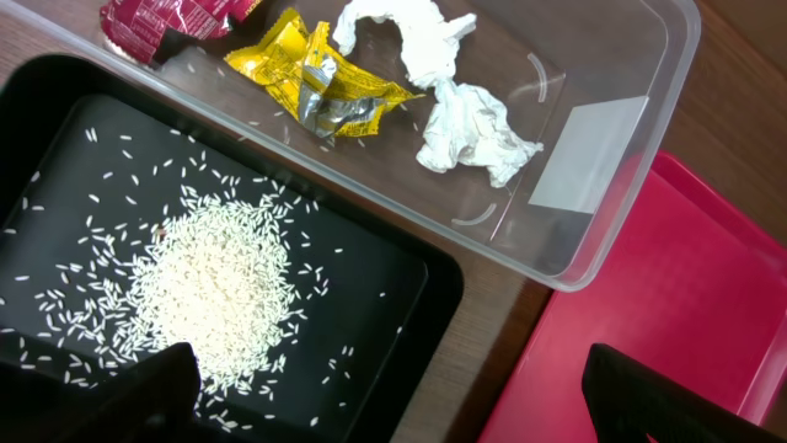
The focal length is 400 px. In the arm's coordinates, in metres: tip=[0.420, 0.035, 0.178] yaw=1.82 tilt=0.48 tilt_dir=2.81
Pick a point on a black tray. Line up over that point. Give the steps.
Black tray: pixel (64, 97)
Going straight down, the gripper lands at: (317, 256)
Error right in the picture ~ -0.140 m
Error up in the picture ~ 0.093 m
Picture right, in the arm's axes = (cos(yaw), sin(yaw)) = (cos(1.82), sin(1.82)) = (-0.247, 0.969)
Picture up, in the arm's axes = (-sin(yaw), cos(yaw)) = (-0.969, -0.247)
Move = error right * picture right + error up * picture up = -0.140 * (-0.247, 0.969) + 0.093 * (-0.969, -0.247) = (-0.056, -0.159) m
New position = tip + move = (0.420, 0.035) + (-0.056, -0.159) = (0.364, -0.124) m
Length of the move = sqrt((-0.056)**2 + (-0.159)**2) = 0.169 m
Lined up before moving (within 0.02 m)? 0.169 >= 0.02, so no
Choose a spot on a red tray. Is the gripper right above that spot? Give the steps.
Red tray: pixel (681, 303)
Going straight down, the gripper lands at: (317, 256)
Error right in the picture ~ 0.341 m
Error up in the picture ~ -0.054 m
Picture right, in the arm's axes = (cos(yaw), sin(yaw)) = (cos(1.82), sin(1.82)) = (-0.247, 0.969)
Picture up, in the arm's axes = (-sin(yaw), cos(yaw)) = (-0.969, -0.247)
Move = error right * picture right + error up * picture up = 0.341 * (-0.247, 0.969) + (-0.054) * (-0.969, -0.247) = (-0.032, 0.344) m
New position = tip + move = (0.420, 0.035) + (-0.032, 0.344) = (0.388, 0.379) m
Length of the move = sqrt((-0.032)**2 + 0.344**2) = 0.345 m
Lined up (within 0.02 m)? 0.345 >= 0.02, so no
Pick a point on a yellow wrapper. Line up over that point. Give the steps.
Yellow wrapper: pixel (337, 99)
Going straight down, the gripper lands at: (317, 256)
Error right in the picture ~ 0.009 m
Error up in the picture ~ 0.100 m
Picture right, in the arm's axes = (cos(yaw), sin(yaw)) = (cos(1.82), sin(1.82)) = (-0.247, 0.969)
Picture up, in the arm's axes = (-sin(yaw), cos(yaw)) = (-0.969, -0.247)
Move = error right * picture right + error up * picture up = 0.009 * (-0.247, 0.969) + 0.100 * (-0.969, -0.247) = (-0.099, -0.016) m
New position = tip + move = (0.420, 0.035) + (-0.099, -0.016) = (0.321, 0.019) m
Length of the move = sqrt((-0.099)**2 + (-0.016)**2) = 0.100 m
Lined up before moving (within 0.02 m)? 0.100 >= 0.02, so no
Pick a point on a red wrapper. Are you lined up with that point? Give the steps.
Red wrapper: pixel (138, 20)
Going straight down, the gripper lands at: (317, 256)
Error right in the picture ~ -0.099 m
Error up in the picture ~ 0.135 m
Picture right, in the arm's axes = (cos(yaw), sin(yaw)) = (cos(1.82), sin(1.82)) = (-0.247, 0.969)
Picture up, in the arm's axes = (-sin(yaw), cos(yaw)) = (-0.969, -0.247)
Move = error right * picture right + error up * picture up = -0.099 * (-0.247, 0.969) + 0.135 * (-0.969, -0.247) = (-0.106, -0.129) m
New position = tip + move = (0.420, 0.035) + (-0.106, -0.129) = (0.314, -0.094) m
Length of the move = sqrt((-0.106)**2 + (-0.129)**2) = 0.167 m
Lined up (within 0.02 m)? 0.167 >= 0.02, so no
